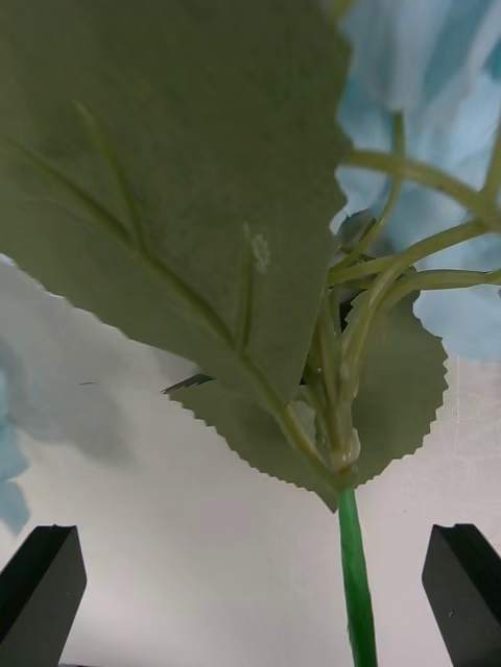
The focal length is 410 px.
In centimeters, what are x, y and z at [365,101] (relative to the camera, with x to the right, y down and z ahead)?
(2.5, -4.8, 8.4)

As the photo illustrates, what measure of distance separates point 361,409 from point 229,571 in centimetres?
14.9

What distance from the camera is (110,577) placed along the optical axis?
0.259 m

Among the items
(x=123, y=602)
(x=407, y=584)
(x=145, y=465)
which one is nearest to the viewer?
(x=145, y=465)

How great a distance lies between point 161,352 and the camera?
13.7 centimetres

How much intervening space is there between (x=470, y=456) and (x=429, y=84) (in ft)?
0.400

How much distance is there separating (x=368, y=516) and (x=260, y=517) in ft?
0.160

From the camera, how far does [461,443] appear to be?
0.143m

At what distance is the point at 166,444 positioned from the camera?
0.167 m

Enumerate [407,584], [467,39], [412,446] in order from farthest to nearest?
[407,584]
[412,446]
[467,39]

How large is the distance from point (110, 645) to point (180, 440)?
0.302m

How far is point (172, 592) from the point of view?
25.8 centimetres

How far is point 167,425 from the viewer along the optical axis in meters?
0.160

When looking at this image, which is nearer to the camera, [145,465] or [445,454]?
[445,454]

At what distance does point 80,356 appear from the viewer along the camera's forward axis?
14.4 cm

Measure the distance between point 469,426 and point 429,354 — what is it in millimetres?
36

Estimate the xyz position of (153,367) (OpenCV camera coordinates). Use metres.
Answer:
(-0.032, 0.011, 0.142)

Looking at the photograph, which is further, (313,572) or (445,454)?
(313,572)

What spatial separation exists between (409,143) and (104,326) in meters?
0.102

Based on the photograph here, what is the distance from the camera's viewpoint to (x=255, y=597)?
0.802 ft

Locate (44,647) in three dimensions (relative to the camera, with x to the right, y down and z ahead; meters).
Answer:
(-0.041, 0.064, 0.083)

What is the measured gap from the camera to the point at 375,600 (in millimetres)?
225

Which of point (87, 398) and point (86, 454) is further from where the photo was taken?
point (86, 454)
